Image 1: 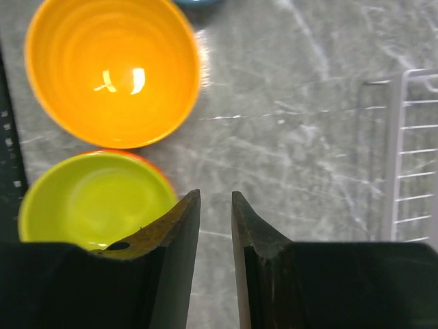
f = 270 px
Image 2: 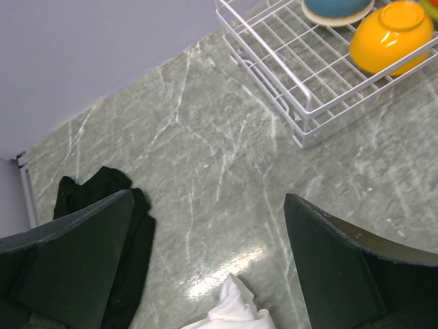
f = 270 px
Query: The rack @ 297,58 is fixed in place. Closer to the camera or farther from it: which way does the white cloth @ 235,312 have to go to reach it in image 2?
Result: Farther
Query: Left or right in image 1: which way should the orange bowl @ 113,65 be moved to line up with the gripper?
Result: Right
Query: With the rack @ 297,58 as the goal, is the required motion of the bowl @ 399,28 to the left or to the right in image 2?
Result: Left
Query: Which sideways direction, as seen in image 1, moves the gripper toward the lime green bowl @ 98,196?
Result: Left
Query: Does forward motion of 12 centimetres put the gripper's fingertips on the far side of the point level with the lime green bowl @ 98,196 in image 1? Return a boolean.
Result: True
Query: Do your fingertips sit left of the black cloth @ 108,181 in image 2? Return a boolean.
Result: False
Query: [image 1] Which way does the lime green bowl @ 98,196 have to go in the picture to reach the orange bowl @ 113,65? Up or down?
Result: Up
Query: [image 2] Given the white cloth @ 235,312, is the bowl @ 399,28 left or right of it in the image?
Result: Right
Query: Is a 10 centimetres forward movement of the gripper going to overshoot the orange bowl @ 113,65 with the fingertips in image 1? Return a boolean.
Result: False
